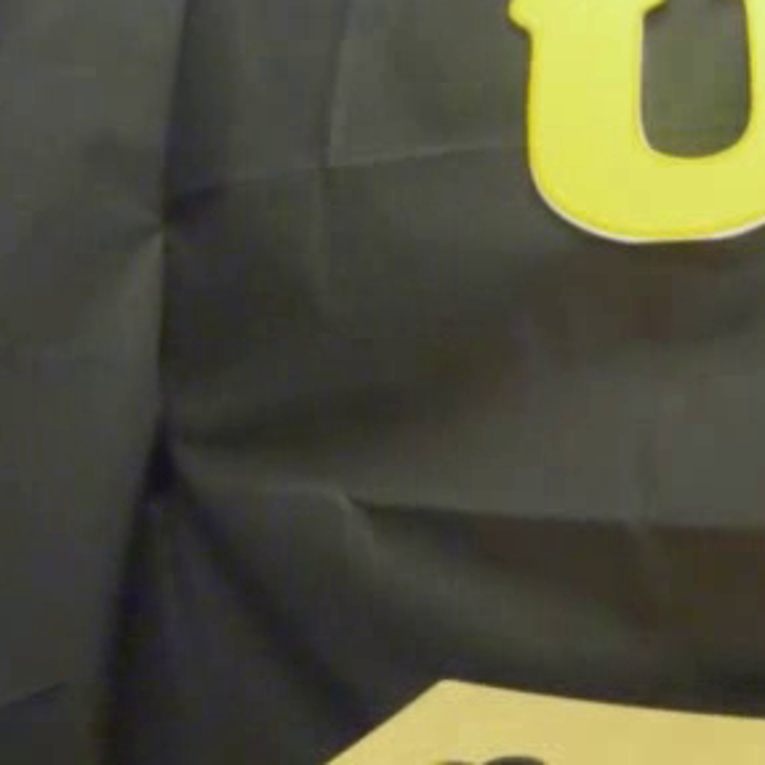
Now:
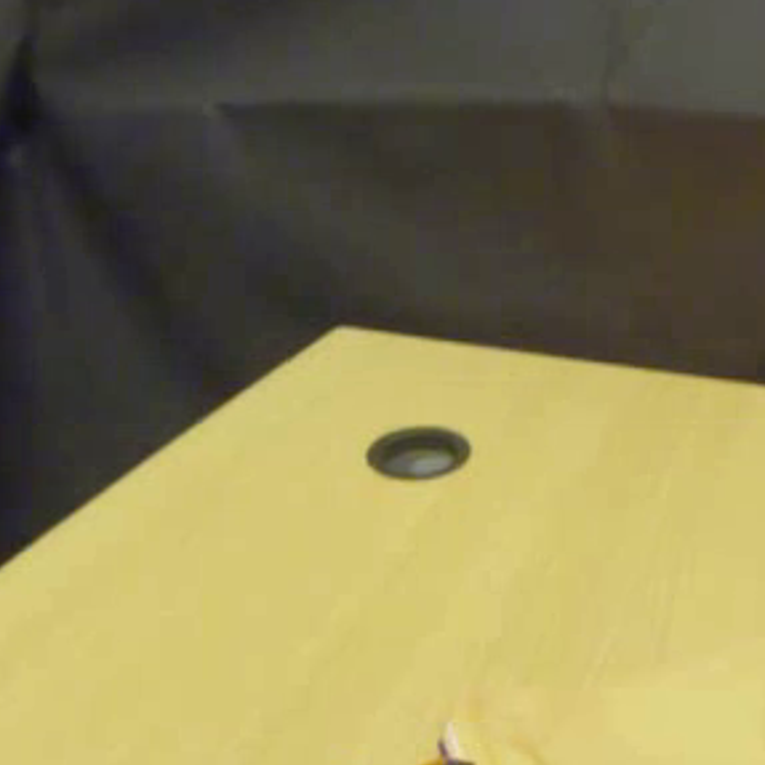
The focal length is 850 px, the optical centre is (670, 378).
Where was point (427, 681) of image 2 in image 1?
out of view
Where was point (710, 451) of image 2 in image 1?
[725, 759]
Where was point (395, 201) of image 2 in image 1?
[494, 581]
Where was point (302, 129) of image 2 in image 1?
[419, 525]
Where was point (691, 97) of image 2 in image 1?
[699, 510]
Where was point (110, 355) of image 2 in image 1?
[260, 674]
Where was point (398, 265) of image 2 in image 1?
[498, 626]
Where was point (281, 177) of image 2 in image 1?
[404, 558]
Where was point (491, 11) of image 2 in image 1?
[553, 447]
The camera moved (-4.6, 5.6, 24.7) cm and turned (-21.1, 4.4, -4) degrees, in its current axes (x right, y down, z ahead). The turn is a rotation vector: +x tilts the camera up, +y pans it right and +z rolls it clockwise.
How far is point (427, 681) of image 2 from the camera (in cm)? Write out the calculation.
In image 1: out of view, so can't triangulate
Depth by eye ≈ 29.3 cm
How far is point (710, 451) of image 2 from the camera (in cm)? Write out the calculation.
In image 1: (725, 759)
Lens distortion: too large to triangulate
Depth by eye ≈ 47.6 cm
